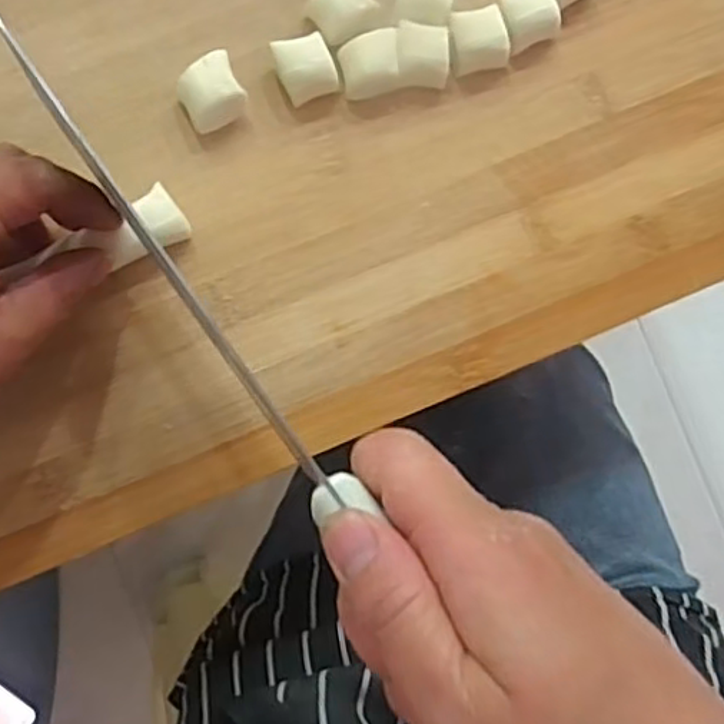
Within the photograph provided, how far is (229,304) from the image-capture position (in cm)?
34.5

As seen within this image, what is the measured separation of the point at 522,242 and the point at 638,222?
52mm

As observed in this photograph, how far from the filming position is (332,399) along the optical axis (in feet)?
1.152

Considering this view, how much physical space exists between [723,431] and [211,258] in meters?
1.045

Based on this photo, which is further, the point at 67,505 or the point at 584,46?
the point at 584,46

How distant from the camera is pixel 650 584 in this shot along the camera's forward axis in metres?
0.486

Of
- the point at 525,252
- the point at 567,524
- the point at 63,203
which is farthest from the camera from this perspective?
the point at 567,524

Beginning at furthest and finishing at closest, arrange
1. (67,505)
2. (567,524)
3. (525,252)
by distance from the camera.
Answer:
(567,524), (525,252), (67,505)

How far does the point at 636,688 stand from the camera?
0.209m

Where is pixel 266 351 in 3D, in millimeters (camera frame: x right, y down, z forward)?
(-42, -5, 344)

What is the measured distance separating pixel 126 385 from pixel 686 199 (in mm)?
256

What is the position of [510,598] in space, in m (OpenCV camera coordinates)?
(0.035, 0.059, 0.212)

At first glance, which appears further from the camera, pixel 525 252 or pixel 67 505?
pixel 525 252

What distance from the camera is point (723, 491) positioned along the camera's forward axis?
3.960 feet

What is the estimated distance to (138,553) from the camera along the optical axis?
0.964m

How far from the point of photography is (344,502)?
0.236m

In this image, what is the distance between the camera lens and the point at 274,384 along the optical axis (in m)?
0.343

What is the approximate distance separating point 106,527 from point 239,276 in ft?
0.395

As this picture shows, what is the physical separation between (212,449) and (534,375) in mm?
217

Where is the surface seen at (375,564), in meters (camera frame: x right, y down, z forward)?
(0.002, 0.054, 0.222)

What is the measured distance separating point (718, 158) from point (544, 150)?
3.00 inches

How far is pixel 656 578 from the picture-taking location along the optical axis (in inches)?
19.36

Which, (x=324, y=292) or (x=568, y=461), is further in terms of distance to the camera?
(x=568, y=461)
